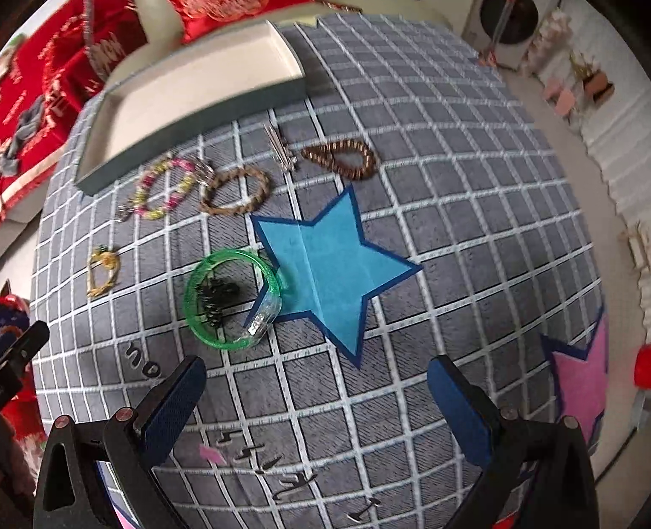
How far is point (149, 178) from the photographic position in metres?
0.217

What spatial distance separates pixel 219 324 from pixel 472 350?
193 millimetres

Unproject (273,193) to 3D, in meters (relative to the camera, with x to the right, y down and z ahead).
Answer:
(-0.042, -0.058, 0.205)

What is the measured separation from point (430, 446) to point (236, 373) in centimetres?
15.9

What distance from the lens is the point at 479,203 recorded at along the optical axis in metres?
0.201

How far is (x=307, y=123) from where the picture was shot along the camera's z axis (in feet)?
0.737

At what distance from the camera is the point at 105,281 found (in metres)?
0.191

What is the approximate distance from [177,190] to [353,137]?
17.0 cm

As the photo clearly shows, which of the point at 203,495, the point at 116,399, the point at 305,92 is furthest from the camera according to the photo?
the point at 305,92

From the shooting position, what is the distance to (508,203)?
202 mm

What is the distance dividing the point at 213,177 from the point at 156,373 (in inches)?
7.00

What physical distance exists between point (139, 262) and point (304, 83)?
234mm

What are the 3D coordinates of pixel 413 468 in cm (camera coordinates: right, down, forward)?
(7.0, 15.5, 14.9)

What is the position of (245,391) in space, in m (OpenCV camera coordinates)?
(-0.057, 0.091, 0.167)

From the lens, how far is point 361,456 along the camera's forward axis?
153 millimetres

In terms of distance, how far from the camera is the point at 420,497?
14.0 cm

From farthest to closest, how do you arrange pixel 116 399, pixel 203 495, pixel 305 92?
pixel 305 92 → pixel 116 399 → pixel 203 495

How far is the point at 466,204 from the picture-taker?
0.659 ft

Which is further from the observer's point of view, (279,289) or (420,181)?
(420,181)

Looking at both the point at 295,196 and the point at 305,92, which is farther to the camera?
the point at 305,92

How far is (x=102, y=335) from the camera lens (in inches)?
7.01

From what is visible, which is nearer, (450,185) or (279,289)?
(279,289)

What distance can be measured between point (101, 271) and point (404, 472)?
0.331m
